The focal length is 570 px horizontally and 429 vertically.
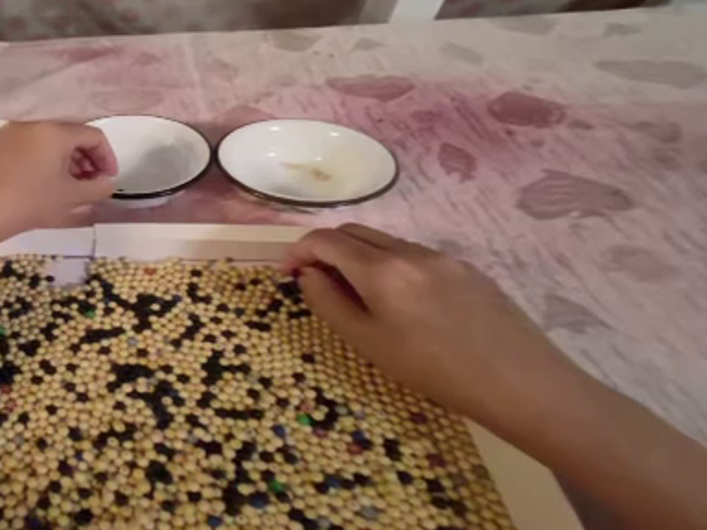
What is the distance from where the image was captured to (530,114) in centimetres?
58.1

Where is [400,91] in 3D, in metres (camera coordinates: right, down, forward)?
(0.046, -0.198, 0.576)

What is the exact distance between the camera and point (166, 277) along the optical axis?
369mm

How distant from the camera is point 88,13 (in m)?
0.665

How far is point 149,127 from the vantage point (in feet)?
1.359

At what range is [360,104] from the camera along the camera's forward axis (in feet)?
1.813

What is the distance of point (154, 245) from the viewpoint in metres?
0.375

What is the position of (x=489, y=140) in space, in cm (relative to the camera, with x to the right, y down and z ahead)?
(9.6, -12.7, 54.6)

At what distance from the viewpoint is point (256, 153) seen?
0.448m

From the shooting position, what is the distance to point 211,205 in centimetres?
43.0

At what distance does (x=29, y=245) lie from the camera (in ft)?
1.137
